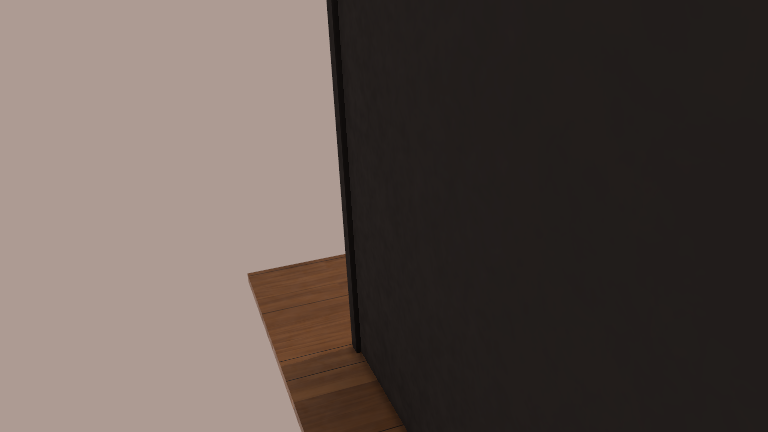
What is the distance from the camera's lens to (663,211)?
793mm

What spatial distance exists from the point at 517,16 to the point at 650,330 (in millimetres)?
538

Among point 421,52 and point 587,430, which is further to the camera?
point 421,52

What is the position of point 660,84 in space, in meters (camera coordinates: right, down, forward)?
(0.339, -0.161, 0.761)

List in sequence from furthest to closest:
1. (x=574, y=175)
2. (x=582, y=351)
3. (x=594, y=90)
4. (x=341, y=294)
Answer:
(x=341, y=294) > (x=582, y=351) > (x=574, y=175) > (x=594, y=90)

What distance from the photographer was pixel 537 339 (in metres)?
1.150

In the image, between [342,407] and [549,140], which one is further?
[342,407]

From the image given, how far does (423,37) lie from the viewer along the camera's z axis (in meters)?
1.396

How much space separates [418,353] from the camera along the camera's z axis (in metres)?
1.815

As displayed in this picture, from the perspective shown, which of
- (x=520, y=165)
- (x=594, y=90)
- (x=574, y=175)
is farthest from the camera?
(x=520, y=165)

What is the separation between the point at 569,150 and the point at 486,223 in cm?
33.6

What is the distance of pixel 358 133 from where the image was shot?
200.1 centimetres

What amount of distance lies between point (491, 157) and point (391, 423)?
1.237 m

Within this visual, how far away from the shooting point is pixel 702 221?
73.6 cm

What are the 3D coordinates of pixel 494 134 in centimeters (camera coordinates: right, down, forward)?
(20.8, -15.4, 116.9)

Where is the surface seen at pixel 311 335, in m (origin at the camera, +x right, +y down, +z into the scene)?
(-0.306, 0.504, 2.615)

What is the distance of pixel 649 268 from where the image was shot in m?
0.836

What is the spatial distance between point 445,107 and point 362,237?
2.965 ft

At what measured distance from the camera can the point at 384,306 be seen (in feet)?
6.772

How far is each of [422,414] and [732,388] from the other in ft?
4.087

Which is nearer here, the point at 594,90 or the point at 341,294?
the point at 594,90

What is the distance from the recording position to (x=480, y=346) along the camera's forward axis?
139.6 centimetres

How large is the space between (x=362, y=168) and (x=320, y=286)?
3.666 ft
